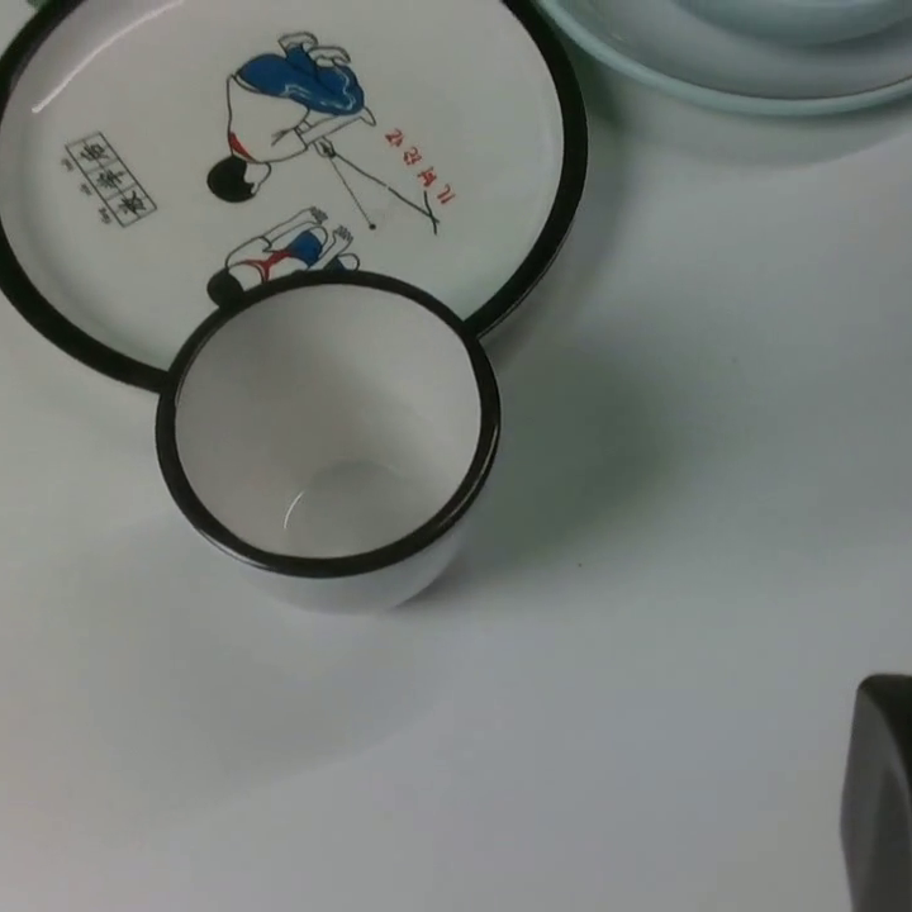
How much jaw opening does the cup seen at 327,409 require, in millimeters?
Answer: 76 millimeters.
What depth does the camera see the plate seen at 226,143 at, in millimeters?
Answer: 373 millimeters.
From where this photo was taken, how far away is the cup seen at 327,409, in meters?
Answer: 0.305 meters.
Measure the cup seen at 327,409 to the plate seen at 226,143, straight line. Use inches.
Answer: 4.8 inches.
